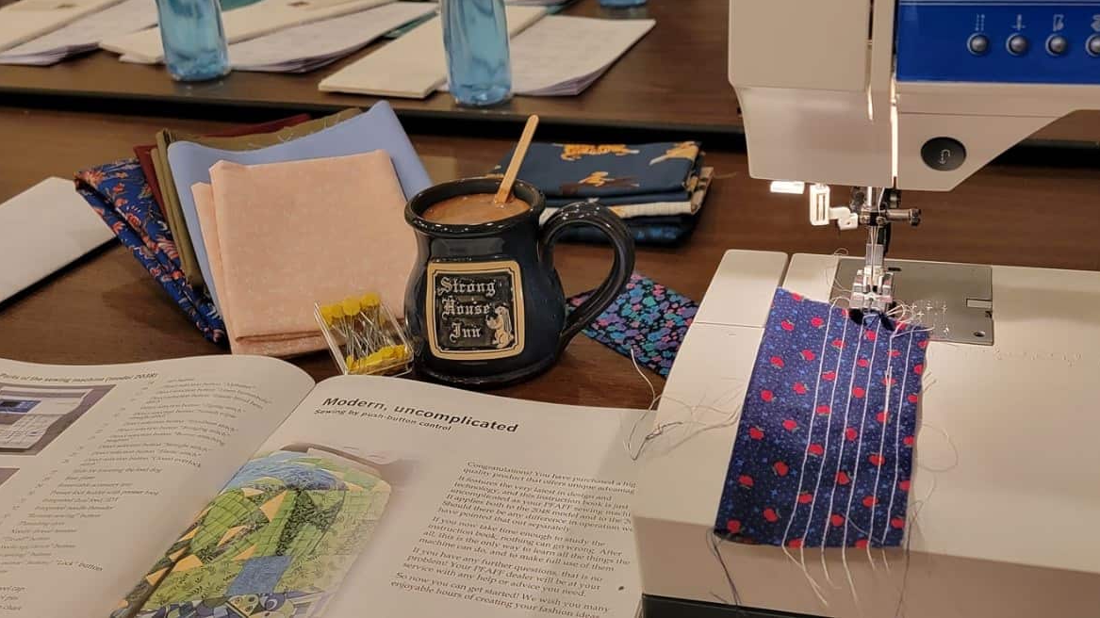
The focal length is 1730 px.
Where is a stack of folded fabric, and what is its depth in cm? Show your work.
Location: (268, 220)
Edge pixels: (112, 229), (429, 184)
Apparent span = sqrt((429 - 112)^2 + (229 - 184)^2) = 320 px
Physical span ≈ 20.1 cm
Depth = focal length * physical span / apparent span = 1730 * 20.1 / 320 = 108.7 cm
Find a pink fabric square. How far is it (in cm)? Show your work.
Location: (302, 244)
Edge pixels: (217, 284), (403, 198)
Apparent span = sqrt((403 - 217)^2 + (284 - 198)^2) = 205 px
Physical span ≈ 12.7 cm
Depth = focal length * physical span / apparent span = 1730 * 12.7 / 205 = 107.2 cm
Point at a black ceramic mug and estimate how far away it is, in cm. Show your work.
Location: (499, 287)
Edge pixels: (414, 344), (615, 214)
Apparent span = sqrt((615 - 414)^2 + (344 - 214)^2) = 239 px
Physical span ≈ 13.7 cm
Depth = focal length * physical span / apparent span = 1730 * 13.7 / 239 = 99.2 cm
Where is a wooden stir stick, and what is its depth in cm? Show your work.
Location: (517, 161)
Edge pixels: (499, 205), (535, 115)
Apparent span = sqrt((535 - 499)^2 + (205 - 115)^2) = 97 px
Physical span ≈ 5.8 cm
Depth = focal length * physical span / apparent span = 1730 * 5.8 / 97 = 103.4 cm
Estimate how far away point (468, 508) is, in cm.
89.9
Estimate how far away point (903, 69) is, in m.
0.886
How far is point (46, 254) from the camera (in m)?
1.163
